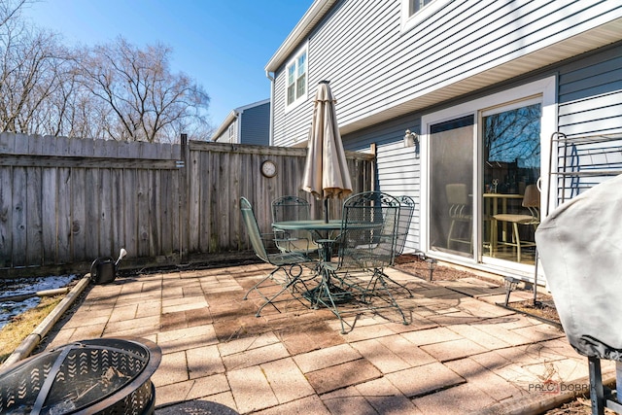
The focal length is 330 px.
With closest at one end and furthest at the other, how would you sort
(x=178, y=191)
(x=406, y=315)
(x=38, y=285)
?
(x=406, y=315) < (x=38, y=285) < (x=178, y=191)

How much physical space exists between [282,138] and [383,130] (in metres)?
4.41

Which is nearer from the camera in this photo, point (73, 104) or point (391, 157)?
point (391, 157)

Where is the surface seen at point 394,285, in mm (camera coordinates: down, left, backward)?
(874, -934, -3697)

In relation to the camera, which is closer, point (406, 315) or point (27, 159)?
point (406, 315)

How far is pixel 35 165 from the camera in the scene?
12.9 feet

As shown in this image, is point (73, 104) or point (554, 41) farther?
point (73, 104)

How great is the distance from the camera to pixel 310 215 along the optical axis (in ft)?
18.6

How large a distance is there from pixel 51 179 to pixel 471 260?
5388 millimetres

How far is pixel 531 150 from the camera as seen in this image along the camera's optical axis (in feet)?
12.1

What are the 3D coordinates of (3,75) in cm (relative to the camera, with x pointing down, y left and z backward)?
(-347, 806, -862)

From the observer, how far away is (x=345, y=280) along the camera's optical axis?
3801 millimetres

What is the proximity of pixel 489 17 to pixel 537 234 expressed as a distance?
329cm

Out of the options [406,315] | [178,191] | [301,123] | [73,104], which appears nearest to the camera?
[406,315]

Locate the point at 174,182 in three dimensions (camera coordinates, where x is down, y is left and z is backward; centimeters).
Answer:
(-36, 194, -468)

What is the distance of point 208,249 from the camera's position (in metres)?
4.89

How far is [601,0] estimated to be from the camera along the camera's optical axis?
266cm

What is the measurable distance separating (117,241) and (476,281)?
460 cm

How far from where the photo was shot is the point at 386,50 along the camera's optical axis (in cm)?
527

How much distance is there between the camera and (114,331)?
95.6 inches

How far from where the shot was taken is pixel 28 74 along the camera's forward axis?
30.9 ft

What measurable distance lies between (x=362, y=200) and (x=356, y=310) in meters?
0.95

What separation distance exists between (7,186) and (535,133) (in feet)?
19.9
